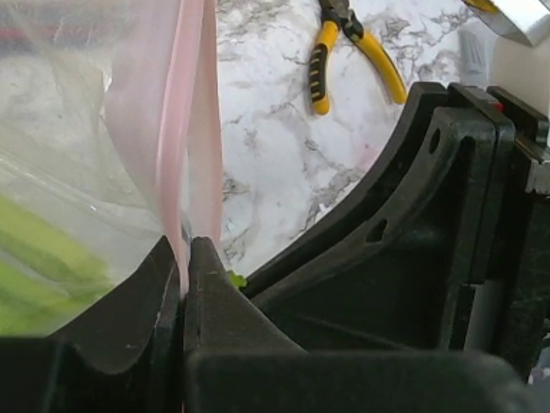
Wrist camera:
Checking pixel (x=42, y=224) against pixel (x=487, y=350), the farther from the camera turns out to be pixel (x=42, y=224).
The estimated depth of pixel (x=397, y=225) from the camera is 17 cm.
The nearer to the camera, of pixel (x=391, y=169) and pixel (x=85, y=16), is pixel (x=391, y=169).
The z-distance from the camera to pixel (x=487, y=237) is 17 cm.
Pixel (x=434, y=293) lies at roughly 18 cm from the camera.
